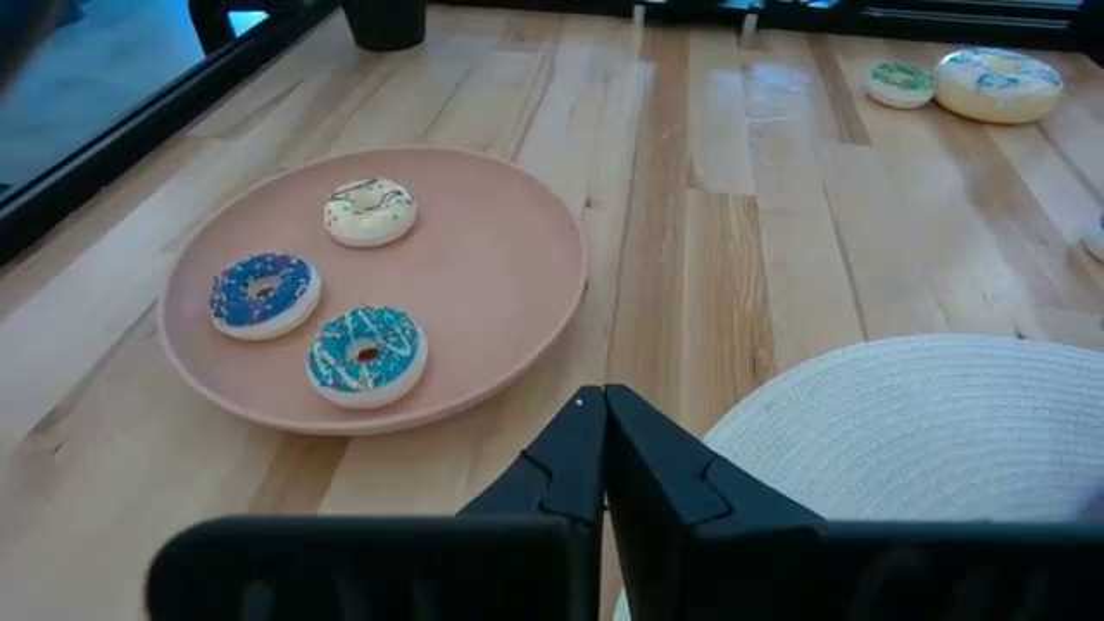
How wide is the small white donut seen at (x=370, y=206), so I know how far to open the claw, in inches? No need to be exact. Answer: Probably around 2in.
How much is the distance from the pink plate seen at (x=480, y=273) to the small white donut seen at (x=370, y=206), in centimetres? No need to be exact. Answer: Around 7cm.
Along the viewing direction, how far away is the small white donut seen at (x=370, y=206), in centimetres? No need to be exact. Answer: The depth is 30cm.
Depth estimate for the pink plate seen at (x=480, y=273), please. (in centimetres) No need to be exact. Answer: Depth: 29cm.
